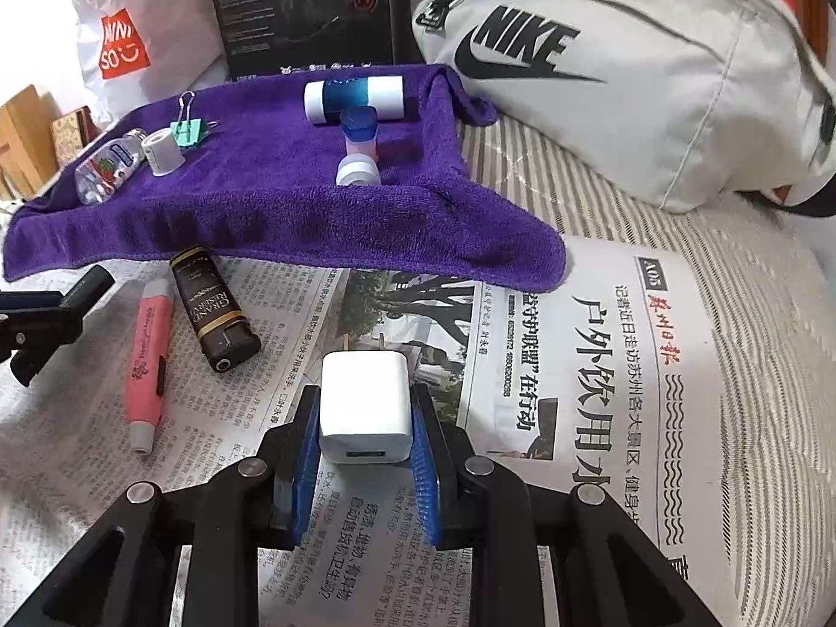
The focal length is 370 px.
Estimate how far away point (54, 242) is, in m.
0.190
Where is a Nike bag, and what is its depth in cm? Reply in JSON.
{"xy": [617, 74], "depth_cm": 15.0}
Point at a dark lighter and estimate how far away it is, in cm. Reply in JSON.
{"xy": [214, 309], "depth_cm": 14.8}
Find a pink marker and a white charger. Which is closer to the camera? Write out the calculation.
Pink marker: at (150, 363), depth ≈ 13.2 cm
White charger: at (365, 405), depth ≈ 10.1 cm
Compare the depths: 10.1 < 13.2
Closer to the camera: white charger
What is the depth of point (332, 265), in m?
0.168
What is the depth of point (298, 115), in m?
0.285
